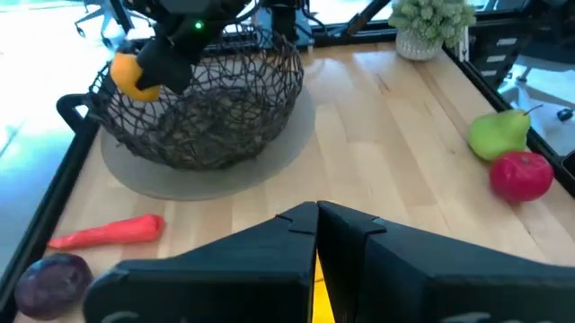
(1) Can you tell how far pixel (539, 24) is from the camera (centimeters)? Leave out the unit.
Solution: 69.0
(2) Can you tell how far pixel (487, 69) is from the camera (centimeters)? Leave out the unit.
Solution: 75.7
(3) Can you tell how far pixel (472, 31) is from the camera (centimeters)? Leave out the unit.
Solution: 68.9
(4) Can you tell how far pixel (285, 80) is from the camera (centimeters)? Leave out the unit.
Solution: 53.9
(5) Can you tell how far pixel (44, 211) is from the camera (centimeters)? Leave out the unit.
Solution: 40.4
